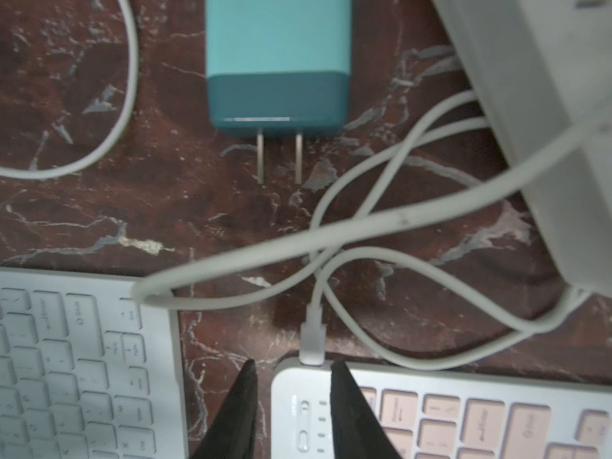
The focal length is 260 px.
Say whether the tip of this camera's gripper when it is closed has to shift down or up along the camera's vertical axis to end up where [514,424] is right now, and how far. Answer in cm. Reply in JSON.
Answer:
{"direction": "down", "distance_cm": 2.5}

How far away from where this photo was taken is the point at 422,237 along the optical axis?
10.4 cm

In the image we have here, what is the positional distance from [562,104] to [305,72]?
64 millimetres

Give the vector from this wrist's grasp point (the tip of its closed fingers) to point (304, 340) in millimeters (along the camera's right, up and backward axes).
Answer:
(4, 5, -15)

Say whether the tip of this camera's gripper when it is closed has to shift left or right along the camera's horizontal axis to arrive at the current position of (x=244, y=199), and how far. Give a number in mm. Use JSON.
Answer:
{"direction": "left", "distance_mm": 20}

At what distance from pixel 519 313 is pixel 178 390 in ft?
0.49

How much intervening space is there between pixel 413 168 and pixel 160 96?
0.332 feet

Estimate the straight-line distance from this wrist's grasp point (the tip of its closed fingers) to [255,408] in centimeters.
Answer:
1.7

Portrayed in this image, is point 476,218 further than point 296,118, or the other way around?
point 476,218

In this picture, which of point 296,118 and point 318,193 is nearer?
point 296,118

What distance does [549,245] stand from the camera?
0.10 meters

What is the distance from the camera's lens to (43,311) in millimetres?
114

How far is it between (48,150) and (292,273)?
0.12 metres

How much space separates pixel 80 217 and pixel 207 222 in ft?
0.19

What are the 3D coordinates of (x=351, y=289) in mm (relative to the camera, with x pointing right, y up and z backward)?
(19, -23, -110)

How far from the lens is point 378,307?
4.36 inches

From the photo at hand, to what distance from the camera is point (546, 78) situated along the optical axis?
0.217 ft

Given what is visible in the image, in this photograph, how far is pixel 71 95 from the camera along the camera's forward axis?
99 mm

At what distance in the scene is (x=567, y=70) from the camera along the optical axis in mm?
65

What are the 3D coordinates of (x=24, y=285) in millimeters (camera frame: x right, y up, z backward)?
(-130, -24, -112)

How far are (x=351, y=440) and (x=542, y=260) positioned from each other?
0.311ft

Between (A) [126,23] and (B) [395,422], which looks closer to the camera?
(A) [126,23]

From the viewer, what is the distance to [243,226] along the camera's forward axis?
0.349 ft

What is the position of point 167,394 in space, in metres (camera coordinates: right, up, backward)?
(-0.066, -0.073, -0.120)

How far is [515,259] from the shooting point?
10.4cm
